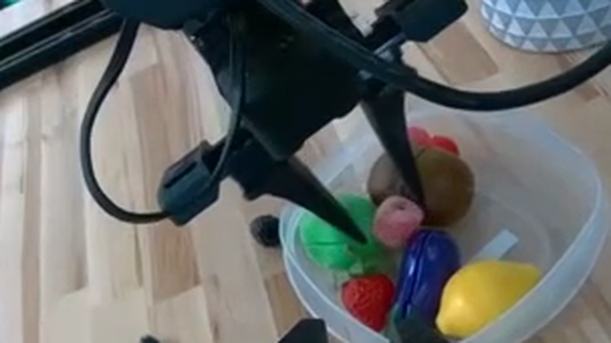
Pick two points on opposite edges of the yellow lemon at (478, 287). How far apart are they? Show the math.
True size ≈ 3.1 cm
Opposite edges: (463, 267), (500, 314)
Apparent size = √((500 - 463)² + (314 - 267)²) = 60 px
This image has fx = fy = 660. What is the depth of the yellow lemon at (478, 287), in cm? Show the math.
Distance = focal length × true size / apparent size = 660 × 3.1 / 60 = 34.1 cm
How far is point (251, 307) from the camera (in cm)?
43.9
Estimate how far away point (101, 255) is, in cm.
51.5
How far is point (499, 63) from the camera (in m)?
0.493
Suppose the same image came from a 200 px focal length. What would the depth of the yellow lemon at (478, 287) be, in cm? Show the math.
Distance = focal length × true size / apparent size = 200 × 3.1 / 60 = 10.3 cm
